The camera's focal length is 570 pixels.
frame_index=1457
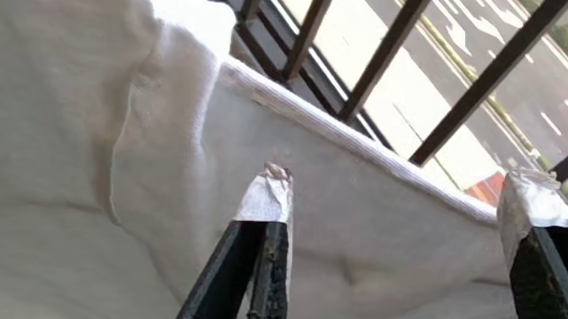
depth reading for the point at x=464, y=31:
0.653m.
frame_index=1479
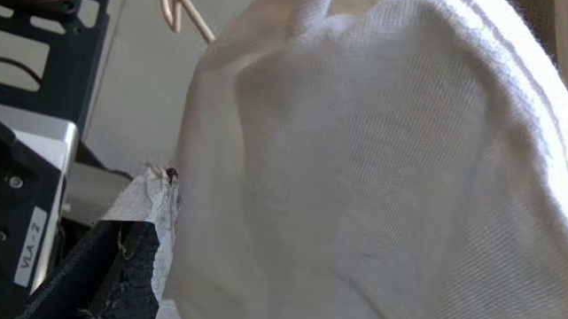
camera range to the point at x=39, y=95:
0.589m.
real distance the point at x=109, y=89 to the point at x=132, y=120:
0.081m.
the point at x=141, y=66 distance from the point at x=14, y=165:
0.873m.
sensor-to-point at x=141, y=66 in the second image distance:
1.149m.
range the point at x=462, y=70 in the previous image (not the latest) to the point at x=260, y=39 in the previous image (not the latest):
0.385m.
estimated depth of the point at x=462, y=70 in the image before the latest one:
0.678m.
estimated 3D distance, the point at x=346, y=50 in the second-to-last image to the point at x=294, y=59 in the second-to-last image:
0.094m.
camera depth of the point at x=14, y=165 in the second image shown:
0.305m.
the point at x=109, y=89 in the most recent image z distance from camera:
1.130m.
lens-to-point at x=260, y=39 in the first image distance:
0.961m.
